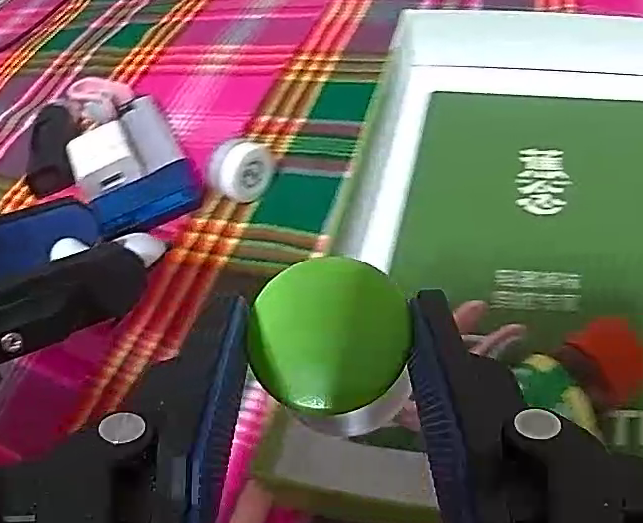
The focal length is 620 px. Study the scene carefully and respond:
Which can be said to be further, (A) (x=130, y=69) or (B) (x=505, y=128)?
(A) (x=130, y=69)

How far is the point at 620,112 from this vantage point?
0.269 m

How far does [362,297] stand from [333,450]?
0.071 m

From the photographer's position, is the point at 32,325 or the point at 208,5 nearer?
the point at 32,325

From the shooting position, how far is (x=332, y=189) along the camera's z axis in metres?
0.281

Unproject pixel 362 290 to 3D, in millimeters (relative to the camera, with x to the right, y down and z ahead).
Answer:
(8, 6, 121)

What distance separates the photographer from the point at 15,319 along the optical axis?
0.408ft

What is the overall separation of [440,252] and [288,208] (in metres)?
0.075

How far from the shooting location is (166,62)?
386mm

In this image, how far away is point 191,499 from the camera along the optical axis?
0.076 meters

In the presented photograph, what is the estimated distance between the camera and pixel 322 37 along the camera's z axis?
1.209 feet

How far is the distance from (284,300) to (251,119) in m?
0.225

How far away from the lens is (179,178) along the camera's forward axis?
28.6 cm

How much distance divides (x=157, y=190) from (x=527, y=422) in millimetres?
234

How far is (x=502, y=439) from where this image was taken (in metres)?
0.082

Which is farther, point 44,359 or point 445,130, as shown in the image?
point 445,130

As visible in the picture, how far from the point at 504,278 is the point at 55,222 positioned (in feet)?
0.521

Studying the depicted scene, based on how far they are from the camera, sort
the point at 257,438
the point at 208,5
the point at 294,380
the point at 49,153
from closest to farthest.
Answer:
the point at 294,380, the point at 257,438, the point at 49,153, the point at 208,5

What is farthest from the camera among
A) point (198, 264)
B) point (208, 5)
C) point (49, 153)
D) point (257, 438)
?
point (208, 5)

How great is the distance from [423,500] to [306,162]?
183 millimetres

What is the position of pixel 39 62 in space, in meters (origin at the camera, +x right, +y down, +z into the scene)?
(-0.226, -0.151, 0.433)

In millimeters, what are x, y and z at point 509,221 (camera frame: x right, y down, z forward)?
(77, -15, 243)

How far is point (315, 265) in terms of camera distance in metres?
0.124
